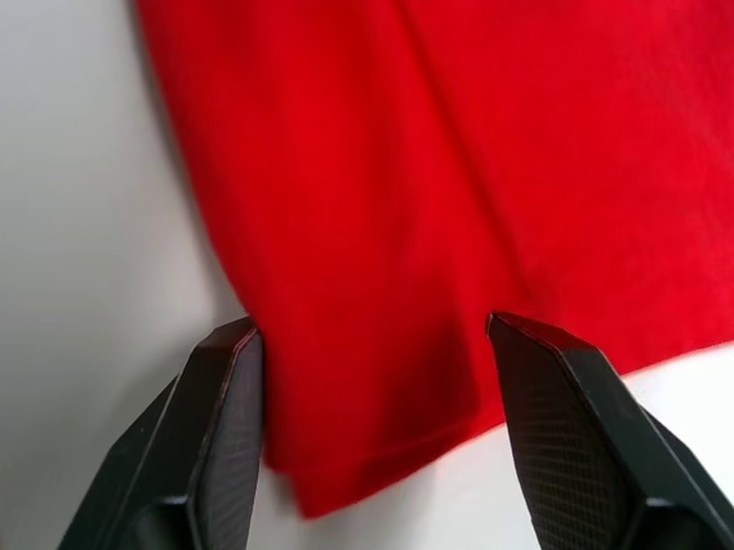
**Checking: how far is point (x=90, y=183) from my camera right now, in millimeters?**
95mm

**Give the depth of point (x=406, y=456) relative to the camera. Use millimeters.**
100mm

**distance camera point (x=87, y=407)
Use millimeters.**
85mm

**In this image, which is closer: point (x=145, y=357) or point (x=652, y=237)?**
point (x=145, y=357)

